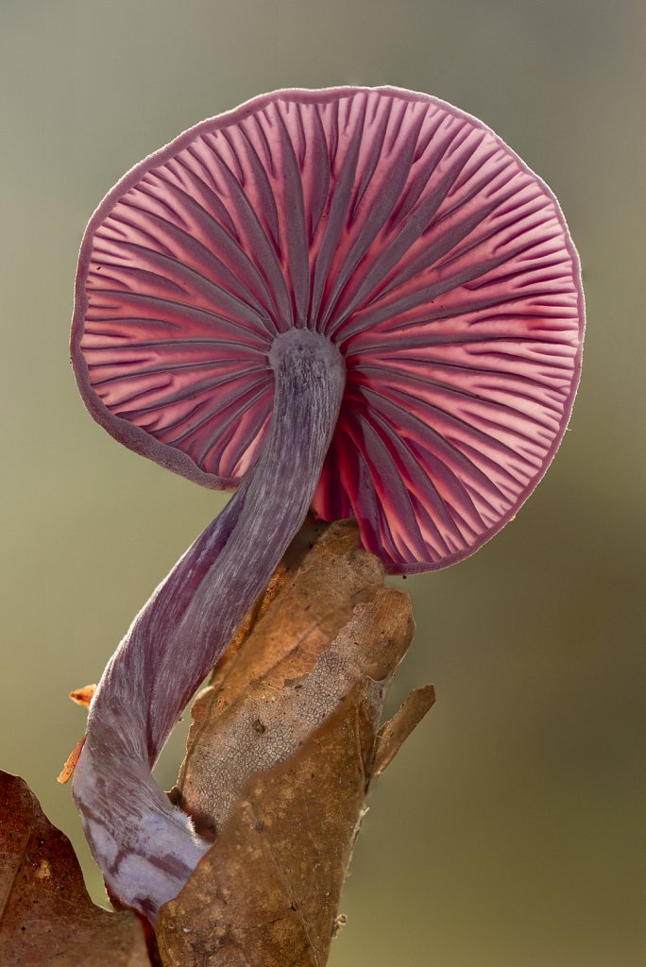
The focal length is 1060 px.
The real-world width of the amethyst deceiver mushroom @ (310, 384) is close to 1.3 inches.
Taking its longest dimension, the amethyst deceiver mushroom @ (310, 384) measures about 2.1 inches.
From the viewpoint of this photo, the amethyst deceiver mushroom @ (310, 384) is 2.7 inches away.
